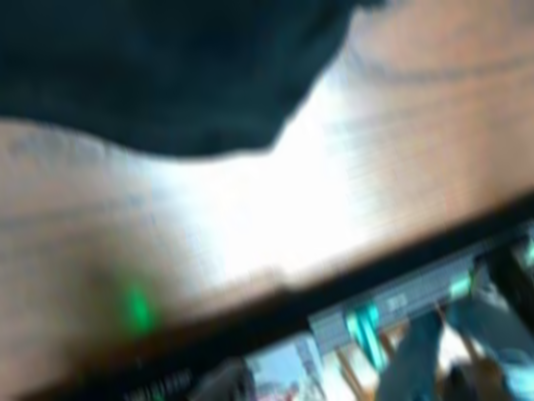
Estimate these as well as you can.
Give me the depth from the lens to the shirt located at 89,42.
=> about 6.6 in
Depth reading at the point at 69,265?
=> about 9.6 in
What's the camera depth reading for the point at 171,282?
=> about 10.9 in
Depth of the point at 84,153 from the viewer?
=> about 8.0 in
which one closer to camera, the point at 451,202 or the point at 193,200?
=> the point at 193,200
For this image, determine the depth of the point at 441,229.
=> about 12.9 in
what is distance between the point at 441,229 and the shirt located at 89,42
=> about 9.7 in
